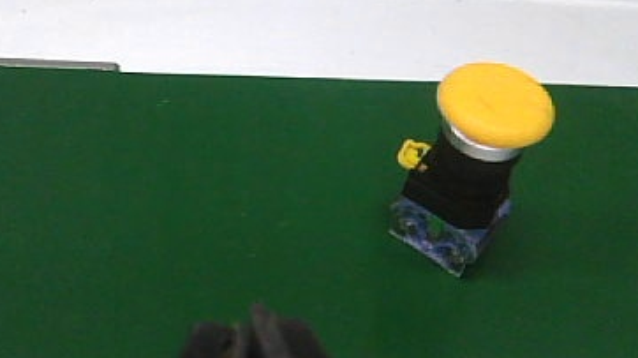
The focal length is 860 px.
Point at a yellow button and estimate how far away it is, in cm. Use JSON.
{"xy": [494, 103], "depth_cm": 28.3}
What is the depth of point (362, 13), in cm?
54.4
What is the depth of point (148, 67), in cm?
49.2
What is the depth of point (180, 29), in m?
0.518
